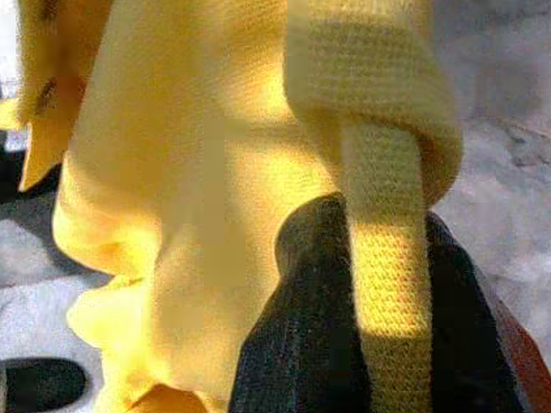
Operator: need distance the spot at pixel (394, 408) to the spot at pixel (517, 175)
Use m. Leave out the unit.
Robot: 0.940
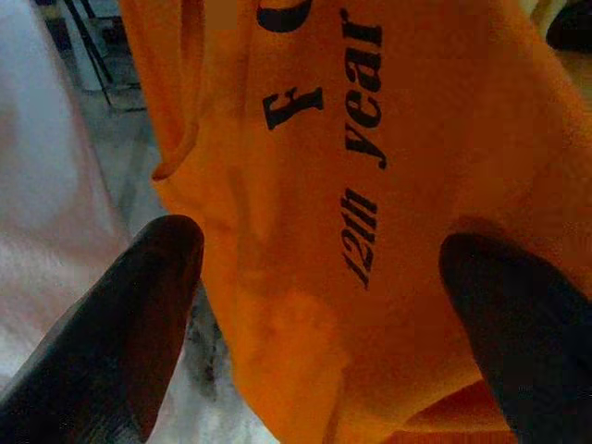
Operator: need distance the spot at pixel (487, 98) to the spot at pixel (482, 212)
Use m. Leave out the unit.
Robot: 0.029
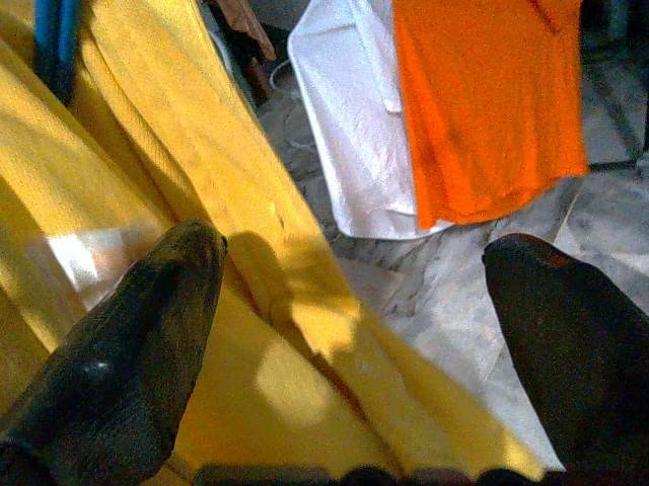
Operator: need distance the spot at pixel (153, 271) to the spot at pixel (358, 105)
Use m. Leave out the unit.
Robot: 0.735
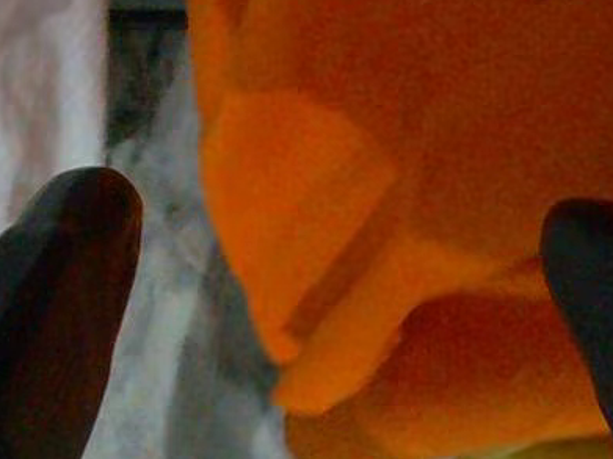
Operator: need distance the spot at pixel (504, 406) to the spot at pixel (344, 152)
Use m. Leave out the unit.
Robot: 0.068
